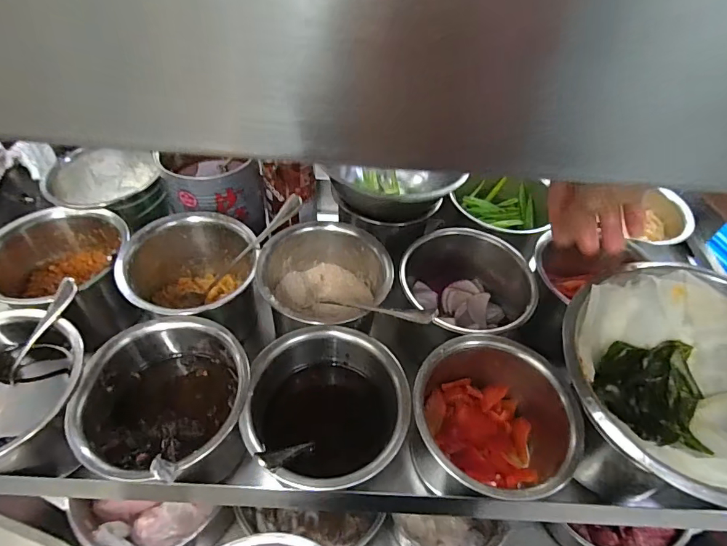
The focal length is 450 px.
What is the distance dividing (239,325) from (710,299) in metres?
0.398

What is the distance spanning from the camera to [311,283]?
45.3cm

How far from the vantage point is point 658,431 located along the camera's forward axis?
1.054 ft

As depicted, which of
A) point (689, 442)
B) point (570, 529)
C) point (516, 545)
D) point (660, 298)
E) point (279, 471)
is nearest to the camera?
point (279, 471)

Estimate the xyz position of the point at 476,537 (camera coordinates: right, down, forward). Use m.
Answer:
(0.146, 0.340, 0.573)

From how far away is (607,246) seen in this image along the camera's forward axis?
39.5 cm

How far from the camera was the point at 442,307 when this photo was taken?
1.475 ft

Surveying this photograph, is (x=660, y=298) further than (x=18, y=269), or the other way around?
(x=18, y=269)

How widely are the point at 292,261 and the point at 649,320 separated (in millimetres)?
316

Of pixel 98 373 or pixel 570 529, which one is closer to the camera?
pixel 98 373

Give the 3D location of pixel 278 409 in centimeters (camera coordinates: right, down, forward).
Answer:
(-6.9, 11.1, 36.2)

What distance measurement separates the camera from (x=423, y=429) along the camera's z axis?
1.002 ft

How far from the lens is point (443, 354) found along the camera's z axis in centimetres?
34.2

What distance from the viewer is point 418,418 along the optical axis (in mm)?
310

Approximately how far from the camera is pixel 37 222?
1.349 feet

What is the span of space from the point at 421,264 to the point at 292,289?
14.3 cm

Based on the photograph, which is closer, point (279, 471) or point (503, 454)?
point (279, 471)

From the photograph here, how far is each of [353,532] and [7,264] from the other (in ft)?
1.635

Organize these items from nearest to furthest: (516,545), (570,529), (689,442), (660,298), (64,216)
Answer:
1. (689,442)
2. (660,298)
3. (64,216)
4. (570,529)
5. (516,545)

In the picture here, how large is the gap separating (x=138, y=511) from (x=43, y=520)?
11.1 centimetres

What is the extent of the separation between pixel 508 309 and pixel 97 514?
55.3 cm

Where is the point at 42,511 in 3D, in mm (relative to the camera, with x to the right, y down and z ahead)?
(-358, 265, 494)

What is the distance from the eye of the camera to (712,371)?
0.346 m
